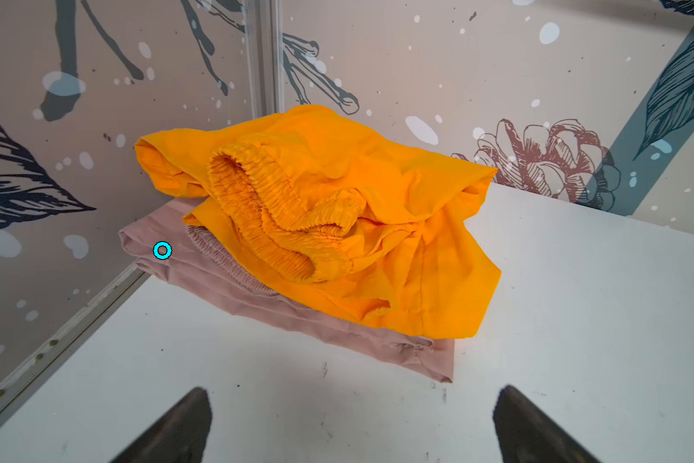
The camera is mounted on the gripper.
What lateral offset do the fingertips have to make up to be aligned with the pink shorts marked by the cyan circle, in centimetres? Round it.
The side offset from the fingertips to the pink shorts marked by the cyan circle works out to 18 centimeters to the left.

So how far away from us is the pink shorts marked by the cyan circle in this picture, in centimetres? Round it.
The pink shorts marked by the cyan circle lies at roughly 28 centimeters from the camera.

